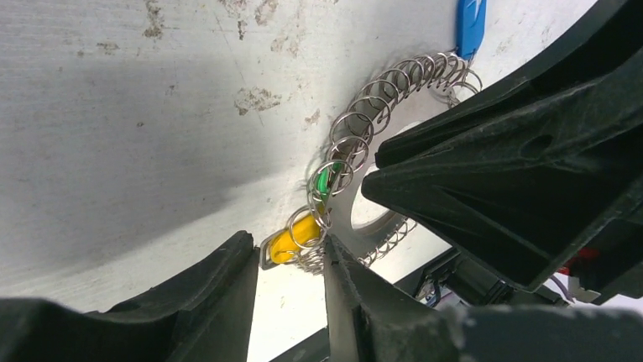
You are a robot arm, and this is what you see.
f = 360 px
Camera distance of the blue tag?
A: 0.194 metres B: 0.044 metres C: 0.092 metres

A

Verify: TCP axis passes within 0.04 metres of the blue tag.
A: No B: Yes

A

